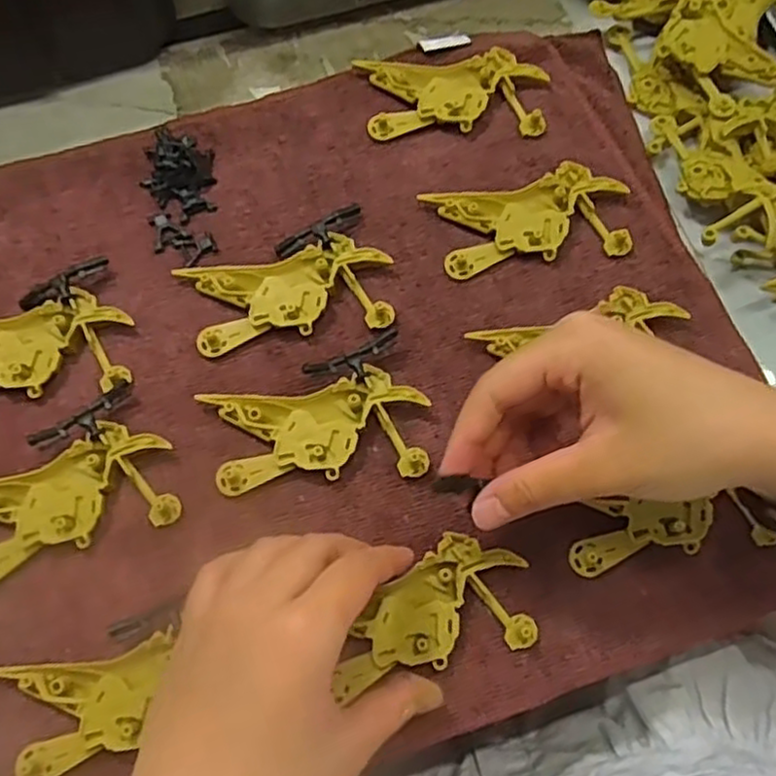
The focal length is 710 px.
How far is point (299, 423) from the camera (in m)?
0.33
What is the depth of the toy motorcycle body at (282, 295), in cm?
35.5
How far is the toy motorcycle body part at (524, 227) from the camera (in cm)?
37.0
